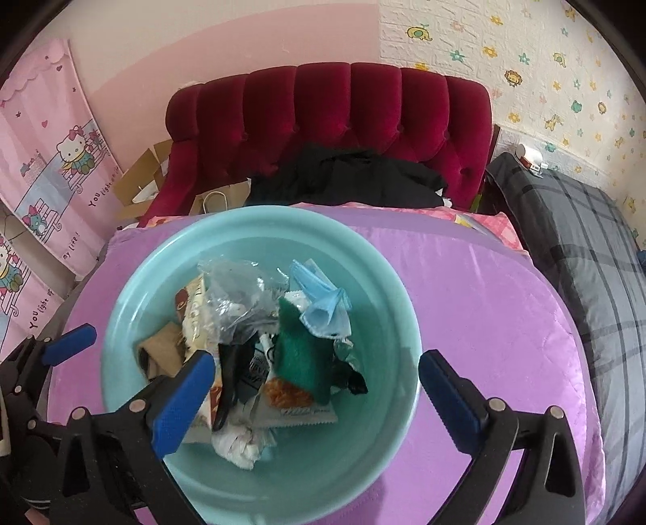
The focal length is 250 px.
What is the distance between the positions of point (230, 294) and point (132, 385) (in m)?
0.138

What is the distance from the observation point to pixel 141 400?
2.44 inches

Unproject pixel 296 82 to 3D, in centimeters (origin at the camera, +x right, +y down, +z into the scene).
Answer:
(-8.8, -69.3, 65.4)

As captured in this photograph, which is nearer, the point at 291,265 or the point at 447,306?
the point at 291,265

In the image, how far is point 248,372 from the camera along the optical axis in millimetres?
205

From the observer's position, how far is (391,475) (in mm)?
177

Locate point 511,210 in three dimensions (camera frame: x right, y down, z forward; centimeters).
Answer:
(81.4, -31.1, 80.7)

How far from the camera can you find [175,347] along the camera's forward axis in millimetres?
198

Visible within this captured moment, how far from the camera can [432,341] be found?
0.245 metres

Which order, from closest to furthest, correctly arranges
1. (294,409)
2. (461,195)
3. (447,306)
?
(294,409)
(447,306)
(461,195)

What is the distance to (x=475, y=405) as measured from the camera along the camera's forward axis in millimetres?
67

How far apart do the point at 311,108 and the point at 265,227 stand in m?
0.729

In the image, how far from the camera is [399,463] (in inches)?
7.20

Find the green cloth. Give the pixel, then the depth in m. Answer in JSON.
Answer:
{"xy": [298, 355], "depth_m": 0.170}

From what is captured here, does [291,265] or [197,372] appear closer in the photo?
[197,372]

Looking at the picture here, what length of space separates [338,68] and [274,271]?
2.717 feet

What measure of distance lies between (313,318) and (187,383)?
100mm

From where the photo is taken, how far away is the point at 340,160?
664mm
